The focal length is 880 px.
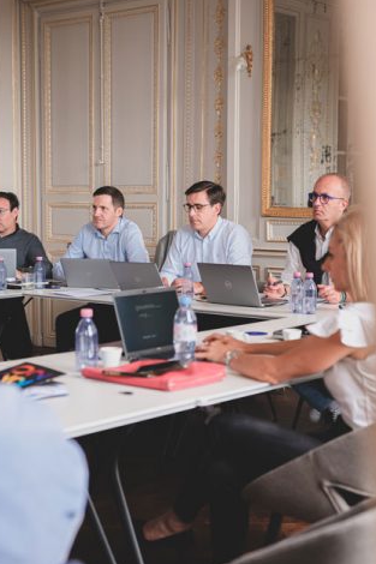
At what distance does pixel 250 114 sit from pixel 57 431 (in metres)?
5.40

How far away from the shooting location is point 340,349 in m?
2.54

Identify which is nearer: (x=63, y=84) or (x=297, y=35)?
(x=297, y=35)

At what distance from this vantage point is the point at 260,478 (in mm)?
2340

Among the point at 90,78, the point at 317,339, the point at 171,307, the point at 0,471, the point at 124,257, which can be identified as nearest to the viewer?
the point at 0,471

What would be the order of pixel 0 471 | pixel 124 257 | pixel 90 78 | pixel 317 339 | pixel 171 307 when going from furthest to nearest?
pixel 90 78
pixel 124 257
pixel 171 307
pixel 317 339
pixel 0 471

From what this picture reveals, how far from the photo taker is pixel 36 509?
1014mm

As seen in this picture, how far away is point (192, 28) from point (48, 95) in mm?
1557

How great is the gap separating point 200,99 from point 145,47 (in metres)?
0.69

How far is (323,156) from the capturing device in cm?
581

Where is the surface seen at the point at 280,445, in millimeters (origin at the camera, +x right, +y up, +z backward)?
(273, -483, -2579)

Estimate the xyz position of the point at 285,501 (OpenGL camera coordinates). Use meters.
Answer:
(0.26, -0.58, -2.30)

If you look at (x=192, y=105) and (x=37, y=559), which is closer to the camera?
(x=37, y=559)

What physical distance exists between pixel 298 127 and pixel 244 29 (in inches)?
33.3

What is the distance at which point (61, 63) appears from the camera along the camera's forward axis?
24.1 feet

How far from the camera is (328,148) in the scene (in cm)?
565

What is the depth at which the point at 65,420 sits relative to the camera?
2220 mm

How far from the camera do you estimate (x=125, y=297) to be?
3.01m

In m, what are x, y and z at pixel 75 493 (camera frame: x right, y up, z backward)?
(-0.14, -0.26, -1.05)

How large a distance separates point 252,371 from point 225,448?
0.28m

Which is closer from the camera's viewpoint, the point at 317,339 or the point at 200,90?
the point at 317,339

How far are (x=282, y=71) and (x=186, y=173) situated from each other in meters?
1.08

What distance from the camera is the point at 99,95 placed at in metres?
7.13
